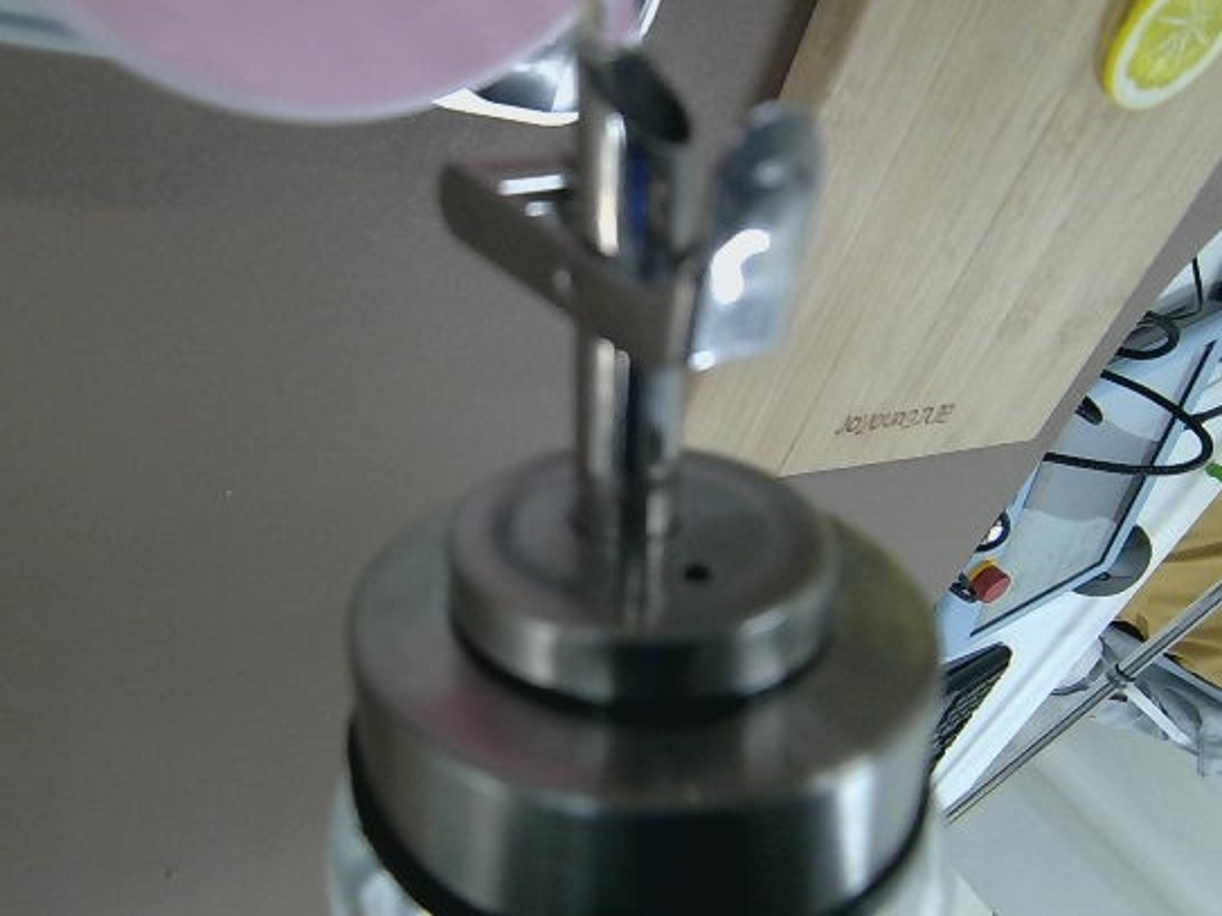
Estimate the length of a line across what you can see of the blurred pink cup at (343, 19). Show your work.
Physical size: about 4.9 cm
Edge pixels: (68, 19), (572, 19)
Size in pixels = 572 - 68 = 504 px
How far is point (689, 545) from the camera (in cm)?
13.2
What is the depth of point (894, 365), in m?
0.389
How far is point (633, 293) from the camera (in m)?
0.117
